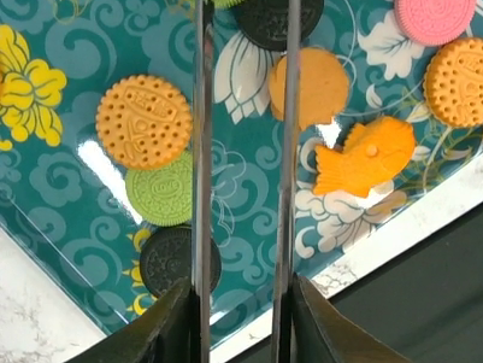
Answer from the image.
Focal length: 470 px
Which of the black cookie near (260, 16) and the teal floral tray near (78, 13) sits nearer to my fingertips? Reply in plain English. The answer is the black cookie.
